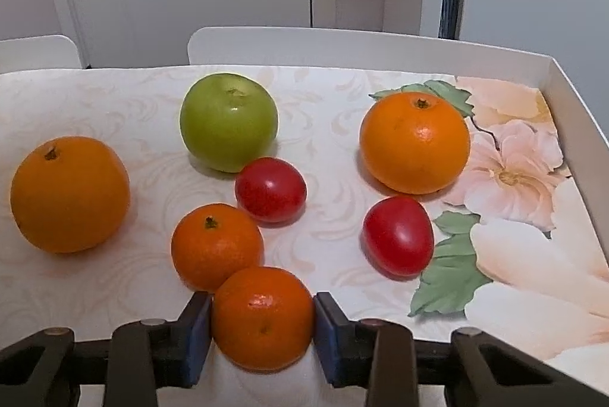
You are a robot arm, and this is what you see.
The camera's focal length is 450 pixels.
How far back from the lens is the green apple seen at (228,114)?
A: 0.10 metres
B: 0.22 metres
B
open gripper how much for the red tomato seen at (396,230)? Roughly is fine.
0.03 metres
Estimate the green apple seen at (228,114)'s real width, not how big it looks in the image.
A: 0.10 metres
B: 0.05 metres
B
